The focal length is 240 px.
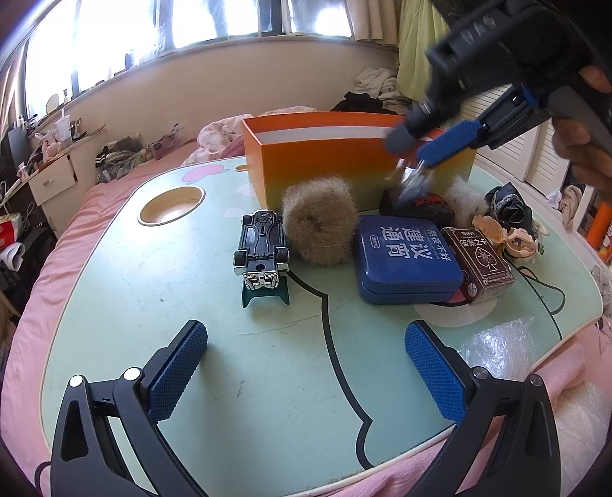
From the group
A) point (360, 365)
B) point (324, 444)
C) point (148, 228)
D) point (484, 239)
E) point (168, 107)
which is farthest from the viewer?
point (168, 107)

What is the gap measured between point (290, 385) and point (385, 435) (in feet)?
0.162

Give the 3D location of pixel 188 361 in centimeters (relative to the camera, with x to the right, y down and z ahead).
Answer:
(-4.9, 4.4, 8.2)

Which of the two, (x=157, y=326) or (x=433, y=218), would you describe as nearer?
(x=157, y=326)

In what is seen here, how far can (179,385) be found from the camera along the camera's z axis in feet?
0.234

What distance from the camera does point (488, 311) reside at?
11.5 cm

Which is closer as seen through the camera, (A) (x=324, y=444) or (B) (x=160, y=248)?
(A) (x=324, y=444)

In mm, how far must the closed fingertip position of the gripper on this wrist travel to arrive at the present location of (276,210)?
86

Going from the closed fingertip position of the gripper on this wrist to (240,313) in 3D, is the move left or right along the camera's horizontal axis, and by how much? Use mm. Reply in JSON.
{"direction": "left", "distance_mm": 35}

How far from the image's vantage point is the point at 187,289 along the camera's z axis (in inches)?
5.24

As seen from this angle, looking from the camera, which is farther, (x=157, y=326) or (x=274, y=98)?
(x=274, y=98)

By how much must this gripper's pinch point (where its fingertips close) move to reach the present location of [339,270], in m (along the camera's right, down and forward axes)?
(0.022, -0.026, 0.015)

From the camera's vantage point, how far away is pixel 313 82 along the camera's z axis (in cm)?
102.2

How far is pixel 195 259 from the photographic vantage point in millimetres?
152

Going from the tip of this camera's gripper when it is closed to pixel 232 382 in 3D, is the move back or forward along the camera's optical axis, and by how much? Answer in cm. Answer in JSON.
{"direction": "back", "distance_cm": 3.7}

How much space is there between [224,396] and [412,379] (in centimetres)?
8.9

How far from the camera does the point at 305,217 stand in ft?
0.425

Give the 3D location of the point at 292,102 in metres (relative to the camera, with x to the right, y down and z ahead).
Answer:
(-0.066, -0.832, 1.077)

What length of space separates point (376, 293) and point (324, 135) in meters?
0.211

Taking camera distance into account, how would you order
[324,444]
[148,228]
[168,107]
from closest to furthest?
1. [324,444]
2. [148,228]
3. [168,107]

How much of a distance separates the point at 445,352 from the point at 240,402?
0.291 ft

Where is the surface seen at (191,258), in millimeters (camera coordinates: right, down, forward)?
(-80, 2, 153)

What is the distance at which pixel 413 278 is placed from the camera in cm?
11.3

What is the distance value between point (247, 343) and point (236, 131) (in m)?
0.657

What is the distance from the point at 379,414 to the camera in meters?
0.082

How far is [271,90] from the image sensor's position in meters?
1.008

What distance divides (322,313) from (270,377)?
0.044 metres
